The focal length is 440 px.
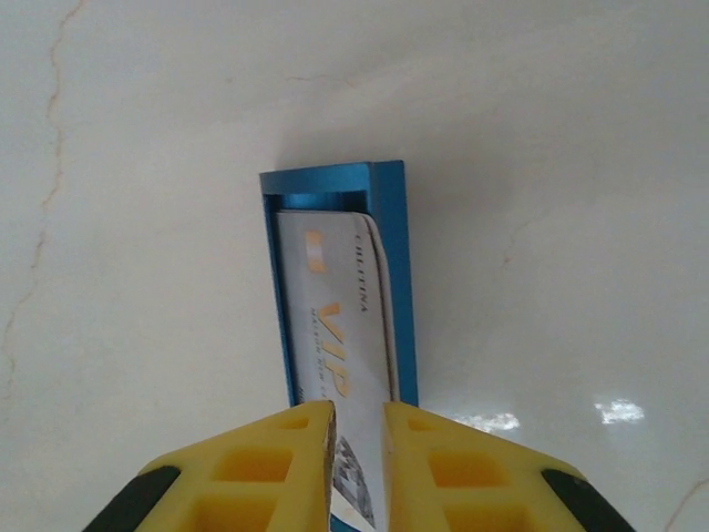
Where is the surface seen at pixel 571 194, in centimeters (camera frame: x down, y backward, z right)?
(-2.1, -12.8, 6.5)

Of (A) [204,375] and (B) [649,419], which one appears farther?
(A) [204,375]

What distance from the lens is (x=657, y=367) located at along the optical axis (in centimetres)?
13.3

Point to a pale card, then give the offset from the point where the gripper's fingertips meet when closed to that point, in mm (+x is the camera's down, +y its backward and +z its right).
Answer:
(334,321), offset (-19, -21, -6)

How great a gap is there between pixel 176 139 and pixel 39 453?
0.170 m

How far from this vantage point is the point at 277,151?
145 millimetres

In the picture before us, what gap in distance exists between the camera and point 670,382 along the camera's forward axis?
0.134 meters

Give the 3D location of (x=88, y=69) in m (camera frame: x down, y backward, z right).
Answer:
(-0.071, -0.155, -0.095)

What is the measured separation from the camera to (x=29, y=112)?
165 millimetres

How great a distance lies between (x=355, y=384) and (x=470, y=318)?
5.1 cm

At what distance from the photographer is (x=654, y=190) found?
12.3cm

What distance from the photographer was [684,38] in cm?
11.3

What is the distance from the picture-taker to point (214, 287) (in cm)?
16.3

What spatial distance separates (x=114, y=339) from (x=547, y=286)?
0.551 feet

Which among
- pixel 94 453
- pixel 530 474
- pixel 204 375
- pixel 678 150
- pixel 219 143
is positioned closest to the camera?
pixel 530 474

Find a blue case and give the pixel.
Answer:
(396, 278)

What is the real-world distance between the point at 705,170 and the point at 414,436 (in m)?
0.112

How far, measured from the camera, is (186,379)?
17.6cm

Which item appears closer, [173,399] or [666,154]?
[666,154]
